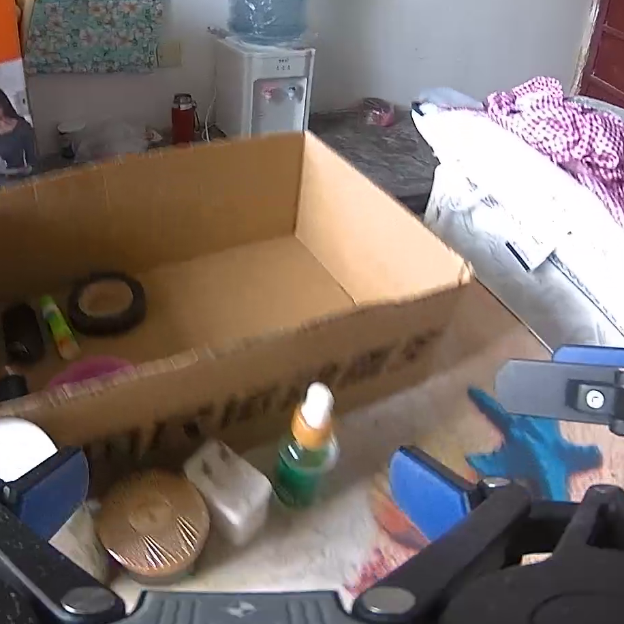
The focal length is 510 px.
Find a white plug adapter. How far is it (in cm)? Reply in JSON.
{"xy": [229, 490], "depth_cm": 25.7}
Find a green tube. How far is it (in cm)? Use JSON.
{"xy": [58, 327], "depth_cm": 38.1}
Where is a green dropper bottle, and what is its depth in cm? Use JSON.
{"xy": [307, 455], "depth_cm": 26.1}
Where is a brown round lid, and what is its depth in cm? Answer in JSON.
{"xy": [154, 526], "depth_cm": 24.5}
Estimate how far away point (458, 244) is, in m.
0.68
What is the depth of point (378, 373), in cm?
32.1
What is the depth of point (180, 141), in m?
1.67
